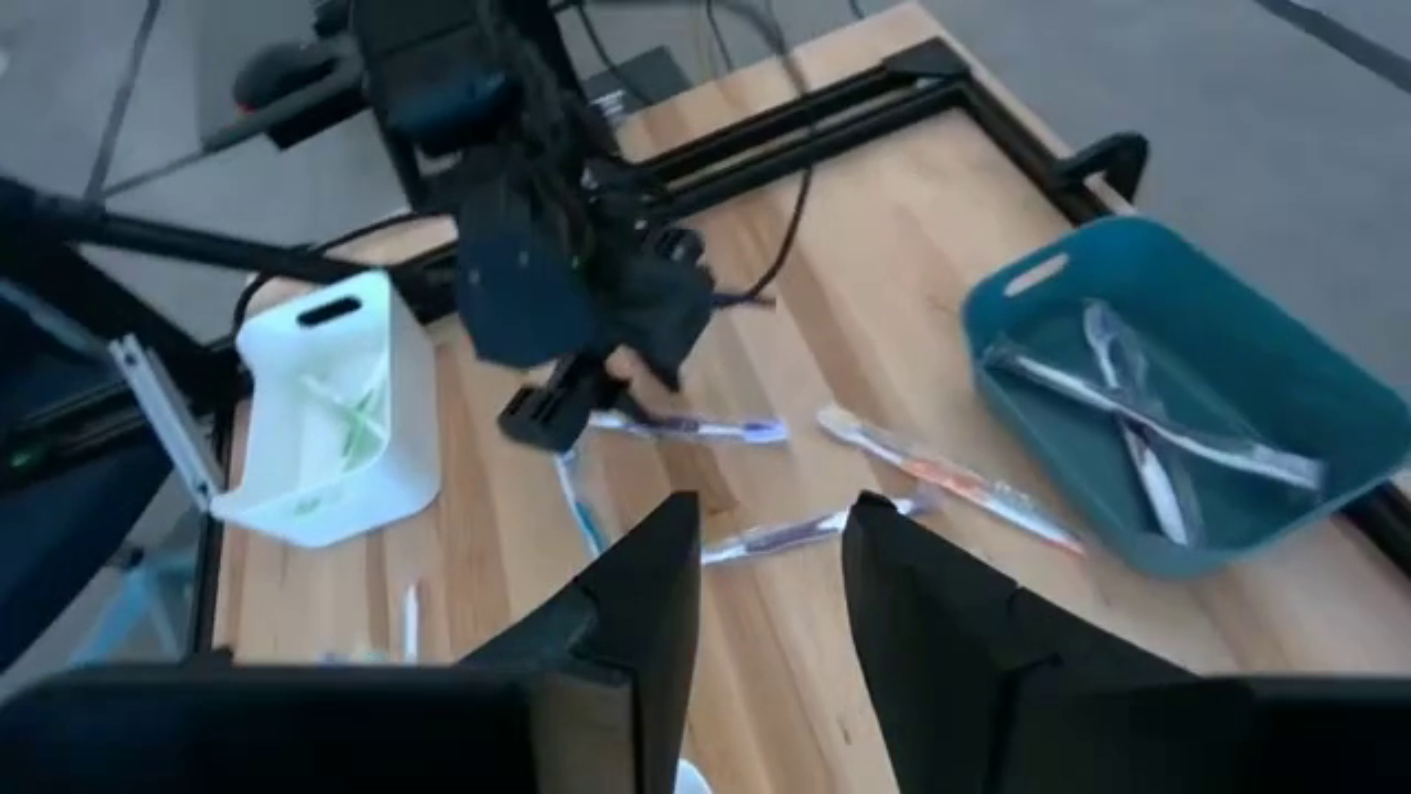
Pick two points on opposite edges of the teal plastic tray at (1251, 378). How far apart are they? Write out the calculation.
Actual span ≈ 20.8 cm
Opposite edges: (1059, 240), (1298, 526)
Span in pixels = √((1298 - 1059)² + (526 - 240)²) = 373 px
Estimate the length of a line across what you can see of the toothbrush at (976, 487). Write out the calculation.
Actual span ≈ 17.6 cm
Opposite edges: (822, 412), (1075, 536)
Span in pixels = √((1075 - 822)² + (536 - 412)²) = 282 px
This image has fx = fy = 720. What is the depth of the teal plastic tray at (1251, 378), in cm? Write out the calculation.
Distance from the camera = focal length × actual span / span in pixels = 720 × 20.8 / 373 = 40.2 cm
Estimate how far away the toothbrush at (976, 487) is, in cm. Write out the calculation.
Distance from the camera = focal length × actual span / span in pixels = 720 × 17.6 / 282 = 44.9 cm
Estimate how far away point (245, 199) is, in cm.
239.5
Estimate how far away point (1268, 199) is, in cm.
148.4
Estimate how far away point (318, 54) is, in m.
0.823
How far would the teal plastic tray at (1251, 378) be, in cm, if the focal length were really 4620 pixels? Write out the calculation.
Distance from the camera = focal length × actual span / span in pixels = 4620 × 20.8 / 373 = 257.6 cm
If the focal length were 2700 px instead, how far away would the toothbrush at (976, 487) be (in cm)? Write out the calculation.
Distance from the camera = focal length × actual span / span in pixels = 2700 × 17.6 / 282 = 168.5 cm
